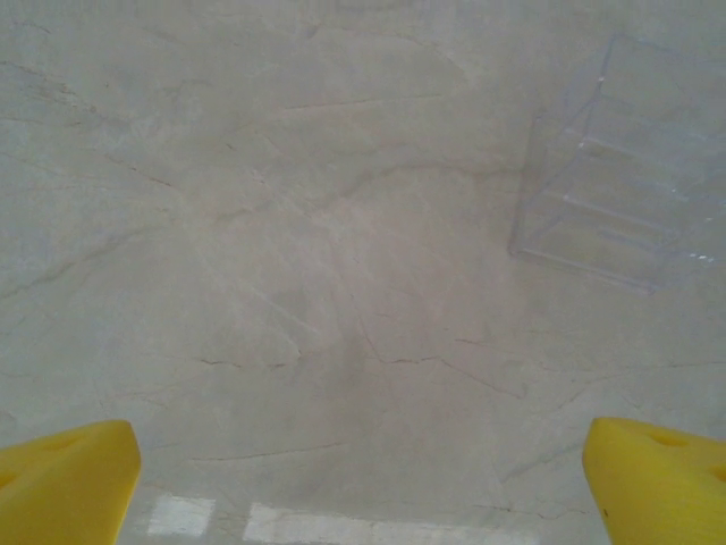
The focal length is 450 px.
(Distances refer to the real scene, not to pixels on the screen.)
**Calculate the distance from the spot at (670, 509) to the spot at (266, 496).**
about 0.222 m

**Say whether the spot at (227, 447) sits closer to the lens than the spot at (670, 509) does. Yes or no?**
no

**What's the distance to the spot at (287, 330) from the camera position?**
about 0.256 m

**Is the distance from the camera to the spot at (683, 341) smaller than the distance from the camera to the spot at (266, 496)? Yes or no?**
no

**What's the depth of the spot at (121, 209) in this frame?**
about 0.246 m

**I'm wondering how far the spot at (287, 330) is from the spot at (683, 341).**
about 0.265 m

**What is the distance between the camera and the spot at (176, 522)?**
about 0.238 m

